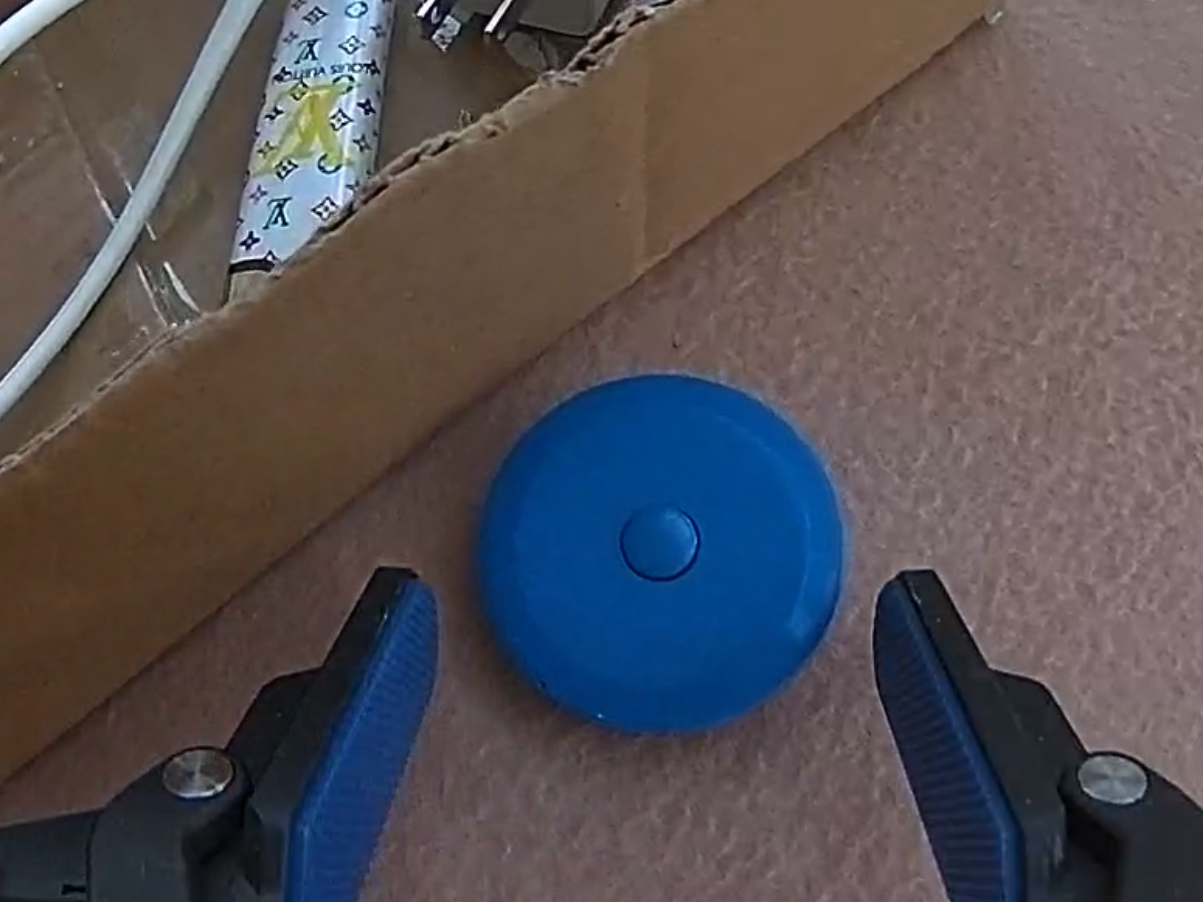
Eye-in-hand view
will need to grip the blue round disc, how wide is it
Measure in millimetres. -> 49 millimetres.
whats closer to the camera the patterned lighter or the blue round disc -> The blue round disc.
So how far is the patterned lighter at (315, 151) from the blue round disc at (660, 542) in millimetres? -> 84 millimetres.
